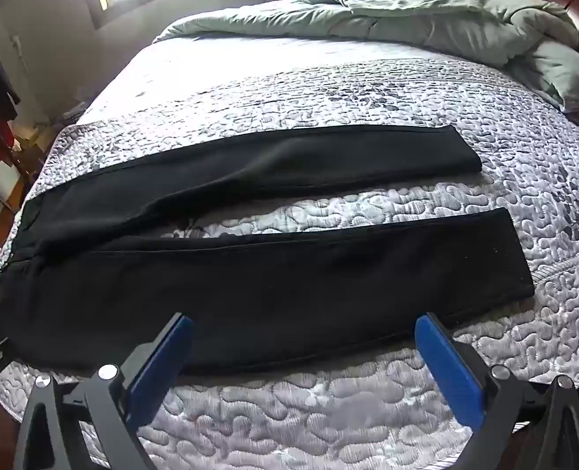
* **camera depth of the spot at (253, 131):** 41.4 centimeters
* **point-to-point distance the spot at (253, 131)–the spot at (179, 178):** 14.0 centimeters
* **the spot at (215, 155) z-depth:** 38.8 centimeters
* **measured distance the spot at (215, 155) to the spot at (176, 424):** 35.5 centimeters
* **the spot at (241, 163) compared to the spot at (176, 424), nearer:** the spot at (176, 424)
